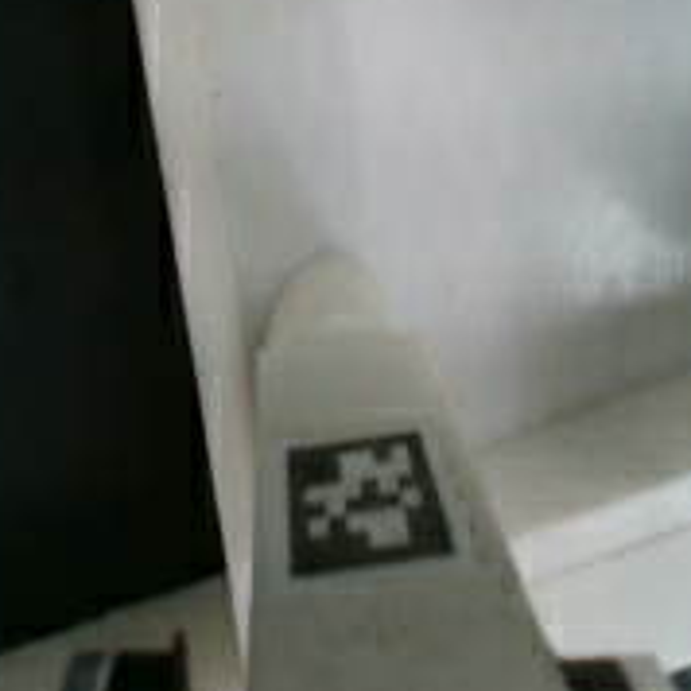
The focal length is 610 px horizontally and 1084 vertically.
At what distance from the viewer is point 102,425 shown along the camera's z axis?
0.145 metres

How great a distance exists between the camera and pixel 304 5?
0.428 ft

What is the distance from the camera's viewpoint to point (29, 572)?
0.151m

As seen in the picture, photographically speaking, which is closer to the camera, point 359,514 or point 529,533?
point 359,514

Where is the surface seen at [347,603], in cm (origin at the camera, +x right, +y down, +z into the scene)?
(0.0, 1.6, 6.9)

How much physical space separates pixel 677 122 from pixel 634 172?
11 mm

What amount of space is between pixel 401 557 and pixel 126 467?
0.097 metres

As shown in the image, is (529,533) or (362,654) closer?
(362,654)

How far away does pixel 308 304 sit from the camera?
12.9cm

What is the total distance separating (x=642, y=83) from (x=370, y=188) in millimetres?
62

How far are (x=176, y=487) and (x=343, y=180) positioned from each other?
5.9 centimetres

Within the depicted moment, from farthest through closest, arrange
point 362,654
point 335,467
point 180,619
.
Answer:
1. point 180,619
2. point 335,467
3. point 362,654

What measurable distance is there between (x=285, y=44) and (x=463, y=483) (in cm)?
7.3

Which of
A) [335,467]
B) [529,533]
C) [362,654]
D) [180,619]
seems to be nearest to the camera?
[362,654]

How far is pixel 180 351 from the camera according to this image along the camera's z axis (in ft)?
0.472

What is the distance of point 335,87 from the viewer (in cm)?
13.4

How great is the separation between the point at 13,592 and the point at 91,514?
0.077ft

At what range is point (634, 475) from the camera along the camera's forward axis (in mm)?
134

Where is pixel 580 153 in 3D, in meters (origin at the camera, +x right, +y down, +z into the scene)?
(0.053, -0.025, 0.143)

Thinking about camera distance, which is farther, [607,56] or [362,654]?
[607,56]

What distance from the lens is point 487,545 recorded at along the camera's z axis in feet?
0.234

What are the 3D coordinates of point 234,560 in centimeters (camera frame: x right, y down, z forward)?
(-2.2, 2.5, 12.3)

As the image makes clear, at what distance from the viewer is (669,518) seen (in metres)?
0.131
